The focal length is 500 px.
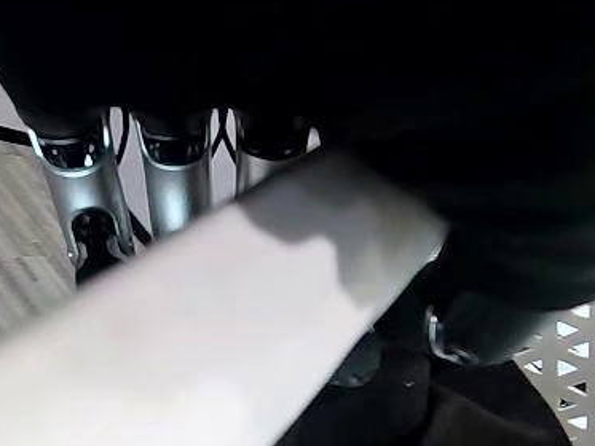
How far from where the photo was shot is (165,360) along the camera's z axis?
63 millimetres

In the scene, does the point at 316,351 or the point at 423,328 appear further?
the point at 423,328

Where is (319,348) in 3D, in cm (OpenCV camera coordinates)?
(0.4, 2.0, 7.8)

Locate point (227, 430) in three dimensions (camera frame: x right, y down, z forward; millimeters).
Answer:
(-9, 28, 63)

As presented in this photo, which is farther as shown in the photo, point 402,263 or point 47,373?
point 402,263

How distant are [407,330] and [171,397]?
6.1 cm

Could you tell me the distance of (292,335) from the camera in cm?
7.5

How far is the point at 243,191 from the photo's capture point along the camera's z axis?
0.084 m

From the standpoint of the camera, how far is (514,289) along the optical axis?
86 mm

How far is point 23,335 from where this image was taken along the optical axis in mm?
60

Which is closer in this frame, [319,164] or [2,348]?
[2,348]

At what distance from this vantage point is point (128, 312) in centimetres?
6.4

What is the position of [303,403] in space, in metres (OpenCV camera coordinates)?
(0.001, 0.027, 0.073)

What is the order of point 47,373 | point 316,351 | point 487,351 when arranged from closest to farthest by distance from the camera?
point 47,373, point 316,351, point 487,351

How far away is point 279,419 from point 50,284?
1.223 metres

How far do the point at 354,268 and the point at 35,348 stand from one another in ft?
0.163

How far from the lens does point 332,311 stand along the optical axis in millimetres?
80

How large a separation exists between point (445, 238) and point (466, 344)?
0.083 ft

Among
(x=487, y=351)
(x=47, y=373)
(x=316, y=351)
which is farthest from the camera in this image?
(x=487, y=351)

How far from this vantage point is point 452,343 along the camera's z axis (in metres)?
0.101

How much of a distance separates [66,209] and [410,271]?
82 millimetres

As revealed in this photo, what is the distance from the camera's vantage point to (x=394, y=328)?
0.358 feet
